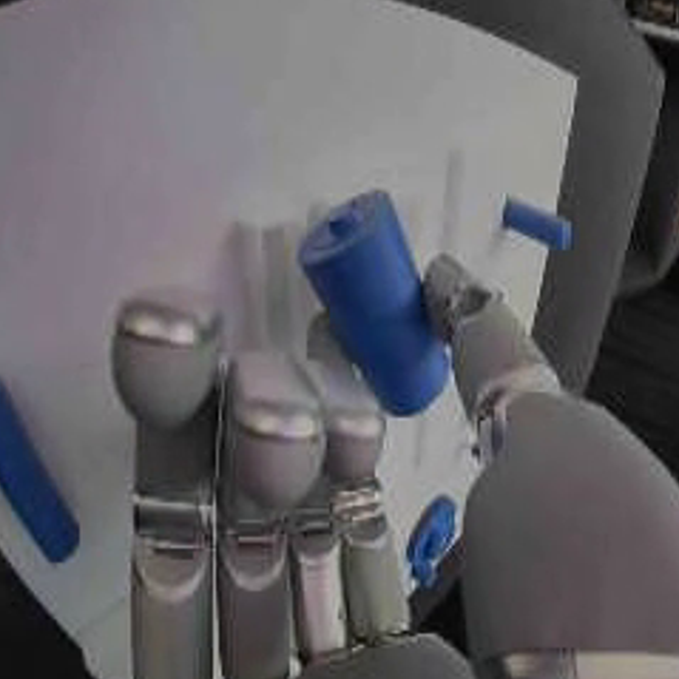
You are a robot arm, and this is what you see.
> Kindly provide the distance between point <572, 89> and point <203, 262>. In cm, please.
28.4 cm
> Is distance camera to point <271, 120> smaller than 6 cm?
no
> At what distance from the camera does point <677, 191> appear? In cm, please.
91.2 cm
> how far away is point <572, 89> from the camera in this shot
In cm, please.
24.1 cm
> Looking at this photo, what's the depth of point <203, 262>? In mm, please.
127 mm
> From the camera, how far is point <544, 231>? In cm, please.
19.8 cm
